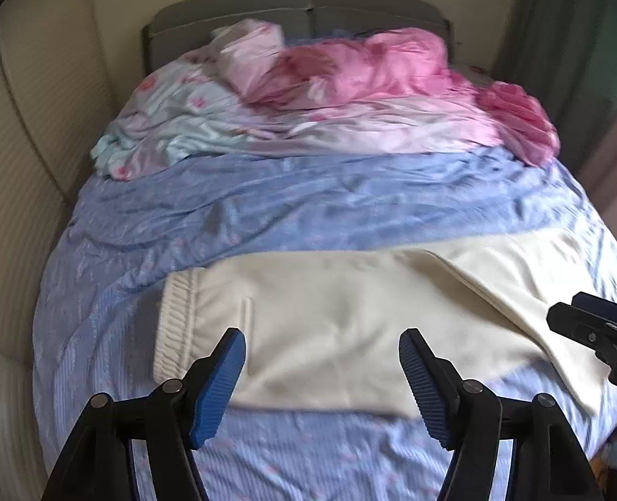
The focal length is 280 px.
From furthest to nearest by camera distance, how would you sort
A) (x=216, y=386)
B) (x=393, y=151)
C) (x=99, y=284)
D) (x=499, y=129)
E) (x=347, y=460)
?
(x=499, y=129)
(x=393, y=151)
(x=99, y=284)
(x=347, y=460)
(x=216, y=386)

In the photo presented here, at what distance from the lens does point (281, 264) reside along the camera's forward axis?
1.274 feet

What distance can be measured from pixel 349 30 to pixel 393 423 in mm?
1699

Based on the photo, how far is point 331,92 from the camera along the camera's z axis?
546 mm

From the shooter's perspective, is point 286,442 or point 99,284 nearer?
point 286,442

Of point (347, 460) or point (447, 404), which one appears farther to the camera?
point (347, 460)

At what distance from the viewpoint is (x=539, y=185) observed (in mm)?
572

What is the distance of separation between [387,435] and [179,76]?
101.8cm

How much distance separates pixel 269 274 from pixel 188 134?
1.433 ft

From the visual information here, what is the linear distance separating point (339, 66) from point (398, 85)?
0.193 m

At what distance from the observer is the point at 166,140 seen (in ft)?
1.876

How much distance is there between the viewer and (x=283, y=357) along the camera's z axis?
0.331 m

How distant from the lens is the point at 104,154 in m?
0.621

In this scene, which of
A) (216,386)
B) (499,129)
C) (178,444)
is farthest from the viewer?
(499,129)

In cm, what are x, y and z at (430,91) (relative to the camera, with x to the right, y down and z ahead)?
(36.4, -49.3, 67.2)

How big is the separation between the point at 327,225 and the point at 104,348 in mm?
435

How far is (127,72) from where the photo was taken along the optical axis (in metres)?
1.257

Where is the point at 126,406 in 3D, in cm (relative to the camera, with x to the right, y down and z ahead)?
(-5.9, 4.8, 6.2)

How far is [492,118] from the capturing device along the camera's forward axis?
25.28 inches

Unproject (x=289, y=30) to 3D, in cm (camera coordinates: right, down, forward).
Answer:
(-11.9, -119.3, 112.5)

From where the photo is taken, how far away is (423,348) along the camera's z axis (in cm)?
9.0

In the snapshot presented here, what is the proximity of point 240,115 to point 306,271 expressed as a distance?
46.7cm

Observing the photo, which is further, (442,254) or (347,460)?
(442,254)
